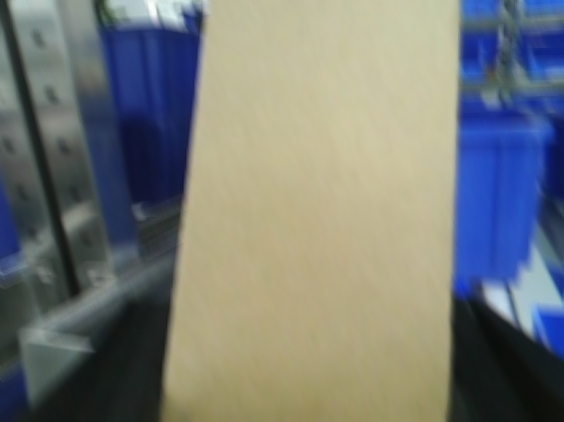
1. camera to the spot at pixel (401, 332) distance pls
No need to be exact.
3 in
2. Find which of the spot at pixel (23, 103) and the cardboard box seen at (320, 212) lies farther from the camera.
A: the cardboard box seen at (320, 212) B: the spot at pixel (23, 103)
B
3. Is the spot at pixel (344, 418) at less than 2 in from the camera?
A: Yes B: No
B
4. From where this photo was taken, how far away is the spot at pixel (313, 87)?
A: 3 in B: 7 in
A
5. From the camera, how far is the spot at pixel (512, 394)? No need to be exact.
3 in
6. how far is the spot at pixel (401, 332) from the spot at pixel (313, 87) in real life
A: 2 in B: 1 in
A
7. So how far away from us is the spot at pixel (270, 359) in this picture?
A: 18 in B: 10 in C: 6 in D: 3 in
D
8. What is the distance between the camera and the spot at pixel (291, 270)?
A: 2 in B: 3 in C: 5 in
B
